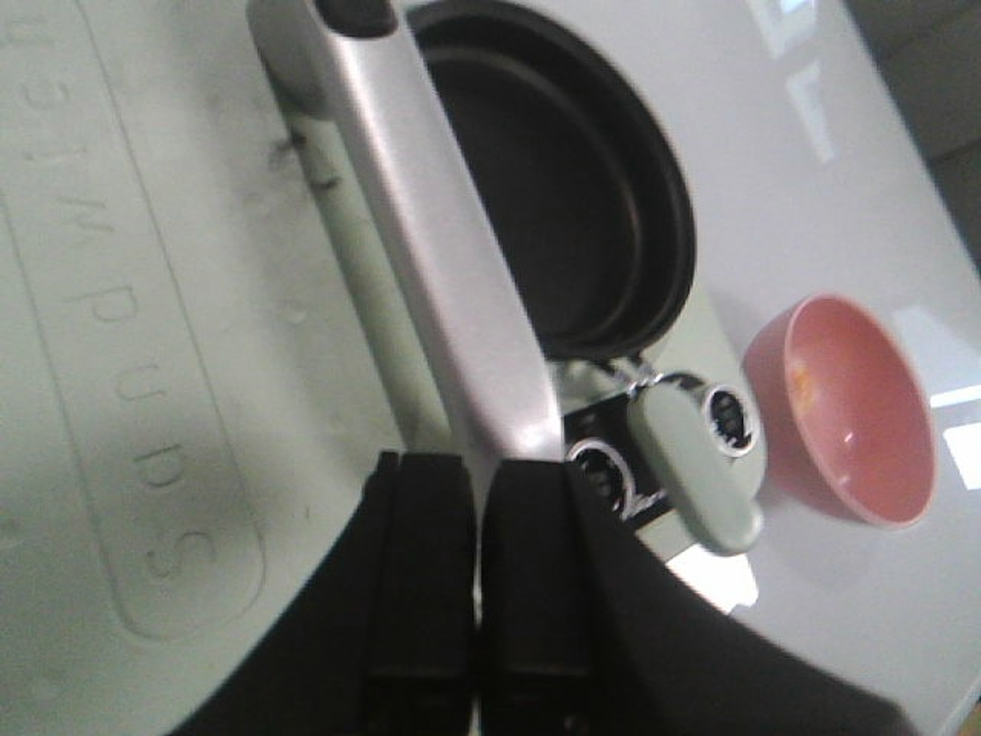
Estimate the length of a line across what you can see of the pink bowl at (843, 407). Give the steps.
Real size ≈ 12.2 cm
Opposite edges: (815, 297), (866, 520)
Size in pixels = √((866 - 815)² + (520 - 297)²) = 229 px
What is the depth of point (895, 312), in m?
0.605
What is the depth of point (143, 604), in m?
0.142
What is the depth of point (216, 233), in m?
0.164
